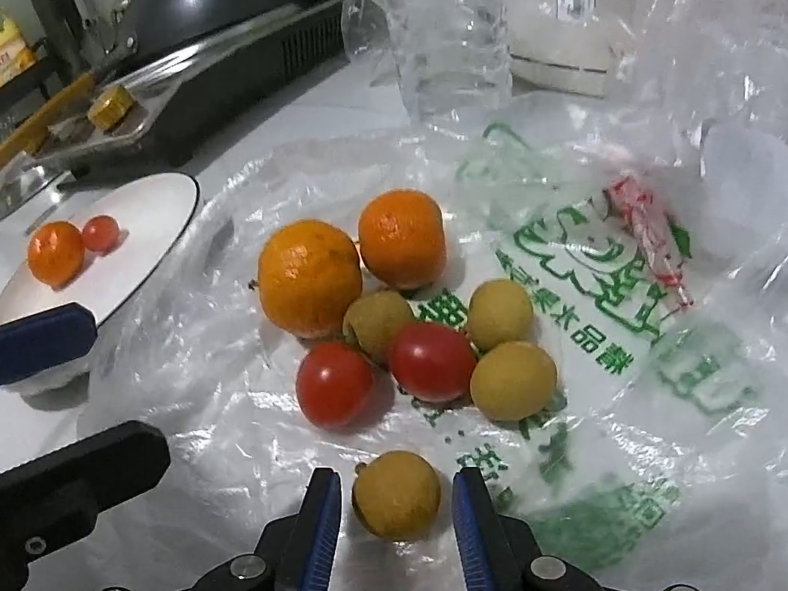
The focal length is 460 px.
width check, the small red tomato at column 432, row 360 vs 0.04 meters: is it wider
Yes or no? no
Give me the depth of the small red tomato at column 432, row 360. 0.142 meters
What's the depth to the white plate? 0.272 meters
